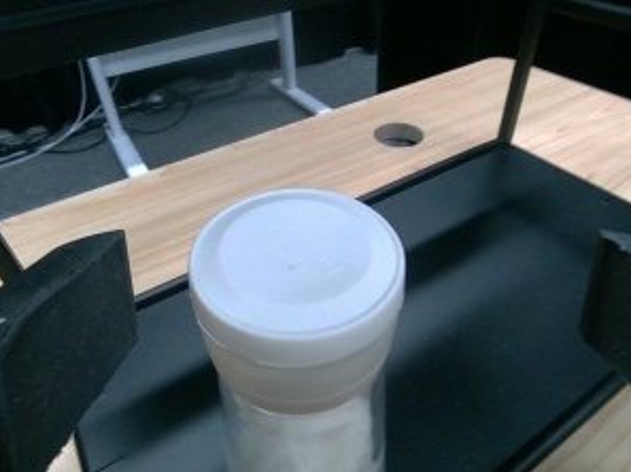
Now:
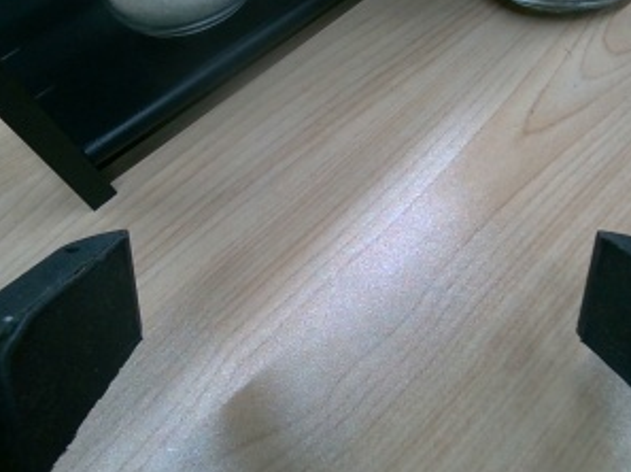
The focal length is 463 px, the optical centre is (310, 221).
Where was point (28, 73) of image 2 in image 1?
out of view
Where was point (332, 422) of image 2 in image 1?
out of view
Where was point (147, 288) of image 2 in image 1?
out of view
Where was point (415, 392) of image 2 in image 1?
out of view
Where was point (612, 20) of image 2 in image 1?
out of view
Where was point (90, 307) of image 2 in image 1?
on the gripper
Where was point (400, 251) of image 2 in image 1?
out of view
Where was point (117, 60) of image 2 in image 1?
out of view
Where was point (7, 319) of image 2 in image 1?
on the gripper
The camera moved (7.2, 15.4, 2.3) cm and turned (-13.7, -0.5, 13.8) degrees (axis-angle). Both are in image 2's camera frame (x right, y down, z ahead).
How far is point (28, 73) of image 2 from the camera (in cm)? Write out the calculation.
In image 1: out of view, so can't triangulate
Depth by eye ≈ 19.7 cm
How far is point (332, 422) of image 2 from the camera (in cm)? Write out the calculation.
In image 1: out of view, so can't triangulate
Depth by eye ≈ 10.4 cm
